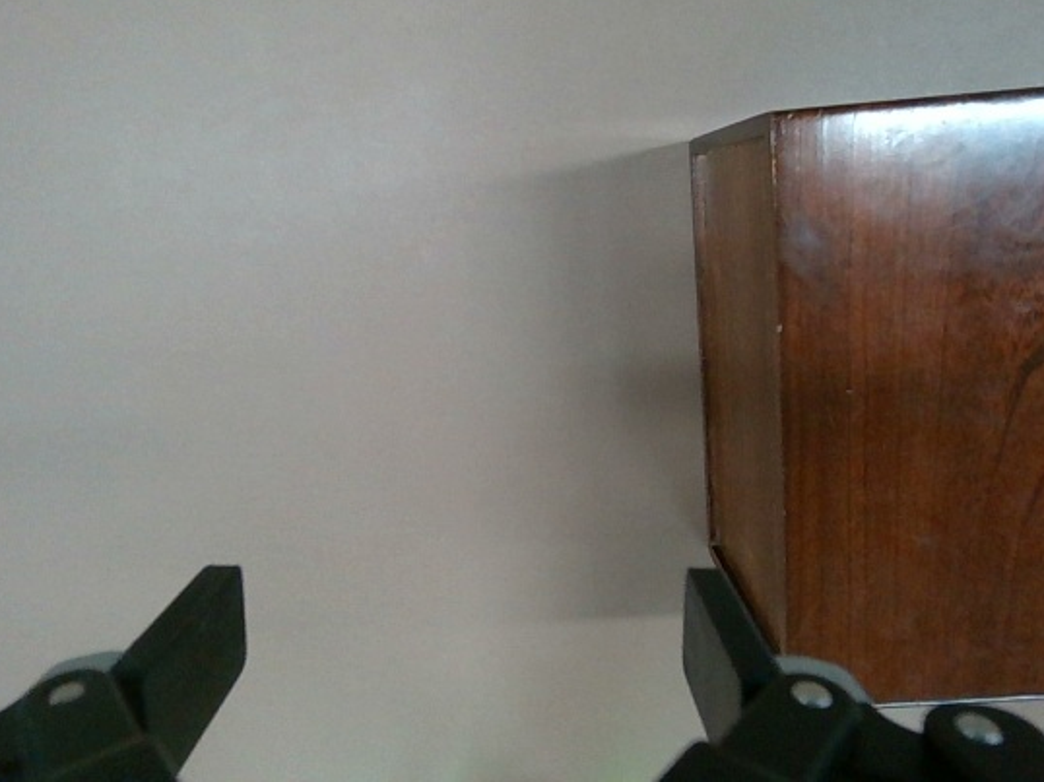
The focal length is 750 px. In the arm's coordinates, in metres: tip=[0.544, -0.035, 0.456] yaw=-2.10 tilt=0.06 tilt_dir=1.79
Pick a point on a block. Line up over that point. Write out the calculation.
Block: at (913, 262)
Going straight down, the gripper lands at: (522, 328)
Offset right in the image ≈ 0.213 m
Offset up in the image ≈ 0.061 m
Image right, in the arm's axes = (cos(yaw), sin(yaw)) = (cos(-2.10), sin(-2.10)) = (-0.505, -0.863)
Image up, in the arm's axes = (-sin(yaw), cos(yaw)) = (0.863, -0.505)
Move = offset right × image right + offset up × image up = 0.213 × (-0.505, -0.863) + 0.061 × (0.863, -0.505) = (-0.055, -0.215) m
Target = tip + move = (0.544, -0.035) + (-0.055, -0.215) = (0.489, -0.250) m
Length of the move = √((-0.055)² + (-0.215)²) = 0.222 m
Lined up before moving (within 0.02 m)? 0.222 ≥ 0.02, so no
